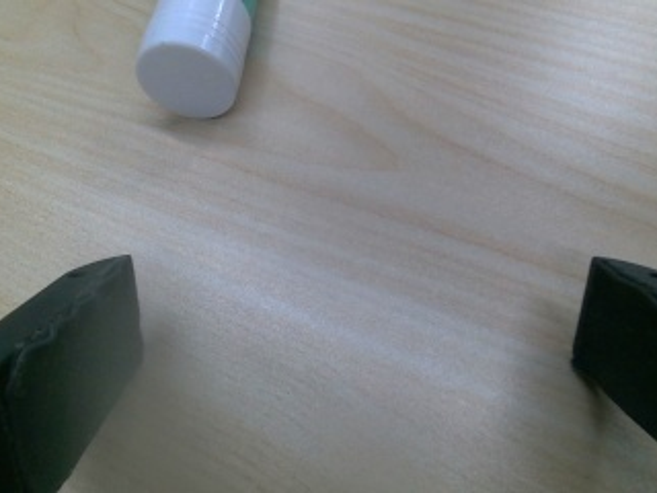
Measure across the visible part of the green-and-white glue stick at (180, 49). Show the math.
Physical span ≈ 2.5 cm
Edge pixels: (143, 42), (243, 63)
Apparent span = √((243 − 143)² + (63 − 42)²) = 102 px
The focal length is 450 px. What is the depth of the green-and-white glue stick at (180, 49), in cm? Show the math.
Distance from the camera = focal length × physical span / apparent span = 450 × 2.5 / 102 = 11.0 cm
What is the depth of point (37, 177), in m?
0.118
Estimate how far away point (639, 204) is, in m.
0.114
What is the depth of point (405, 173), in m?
0.118
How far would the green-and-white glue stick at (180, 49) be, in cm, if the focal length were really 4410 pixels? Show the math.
Distance from the camera = focal length × physical span / apparent span = 4410 × 2.5 / 102 = 108.1 cm
